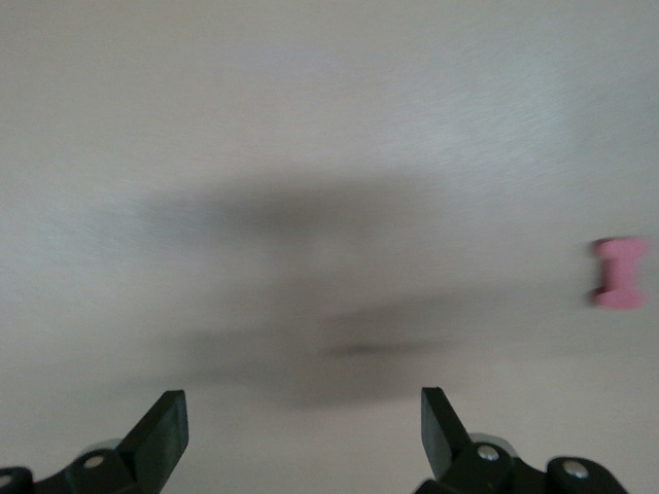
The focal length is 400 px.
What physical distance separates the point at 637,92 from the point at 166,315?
24.6cm

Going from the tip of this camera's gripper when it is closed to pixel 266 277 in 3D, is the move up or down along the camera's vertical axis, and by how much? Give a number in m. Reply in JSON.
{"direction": "up", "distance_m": 0.045}

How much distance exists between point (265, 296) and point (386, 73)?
0.401 ft

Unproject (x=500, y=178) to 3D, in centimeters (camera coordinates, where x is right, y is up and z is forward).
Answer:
(7.7, 3.2, 18.0)

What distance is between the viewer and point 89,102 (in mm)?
200

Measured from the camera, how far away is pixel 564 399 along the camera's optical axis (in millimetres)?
194

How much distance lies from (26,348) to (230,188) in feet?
0.525

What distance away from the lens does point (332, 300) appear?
201 mm

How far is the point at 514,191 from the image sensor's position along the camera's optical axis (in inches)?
7.10

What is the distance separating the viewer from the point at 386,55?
17.7 cm

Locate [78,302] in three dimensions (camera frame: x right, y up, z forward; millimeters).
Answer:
(-142, -30, 221)

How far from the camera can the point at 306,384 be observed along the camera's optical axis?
0.211 metres

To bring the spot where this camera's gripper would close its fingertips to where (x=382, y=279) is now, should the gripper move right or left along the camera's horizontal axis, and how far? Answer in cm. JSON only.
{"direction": "right", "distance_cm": 3.6}

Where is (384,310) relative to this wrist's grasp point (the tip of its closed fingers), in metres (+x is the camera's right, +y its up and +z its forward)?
(0.037, 0.029, 0.034)

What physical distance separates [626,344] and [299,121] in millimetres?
186

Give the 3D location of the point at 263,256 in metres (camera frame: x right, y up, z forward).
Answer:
(-0.035, -0.004, 0.202)

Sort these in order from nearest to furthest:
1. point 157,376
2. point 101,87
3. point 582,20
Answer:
point 582,20
point 101,87
point 157,376

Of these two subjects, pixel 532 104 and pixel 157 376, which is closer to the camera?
pixel 532 104

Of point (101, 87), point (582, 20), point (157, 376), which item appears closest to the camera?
point (582, 20)

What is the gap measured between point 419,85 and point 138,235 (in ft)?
0.521

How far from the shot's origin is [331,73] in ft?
0.596

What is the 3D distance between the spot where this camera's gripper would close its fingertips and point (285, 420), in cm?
6.4

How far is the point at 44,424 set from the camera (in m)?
0.240

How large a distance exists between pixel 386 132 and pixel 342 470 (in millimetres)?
180

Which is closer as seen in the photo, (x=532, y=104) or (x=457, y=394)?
(x=532, y=104)

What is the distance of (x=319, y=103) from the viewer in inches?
7.28
